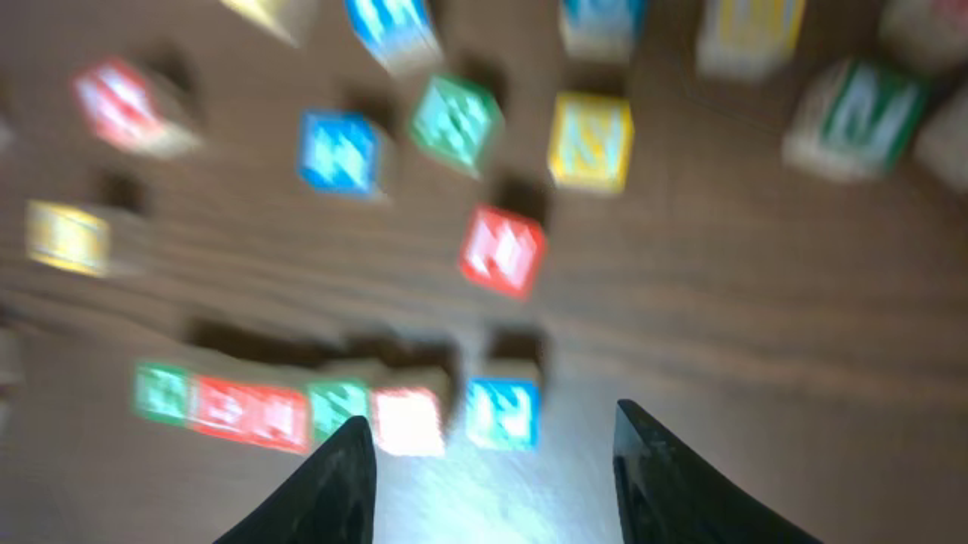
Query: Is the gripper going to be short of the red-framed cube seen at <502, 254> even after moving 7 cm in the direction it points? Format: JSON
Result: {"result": true}
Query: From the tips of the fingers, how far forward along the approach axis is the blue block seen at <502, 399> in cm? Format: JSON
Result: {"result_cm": 10.2}
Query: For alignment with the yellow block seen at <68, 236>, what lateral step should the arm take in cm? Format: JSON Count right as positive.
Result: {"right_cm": -20.6}
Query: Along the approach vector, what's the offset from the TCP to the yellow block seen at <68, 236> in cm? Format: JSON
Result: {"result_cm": 15.5}
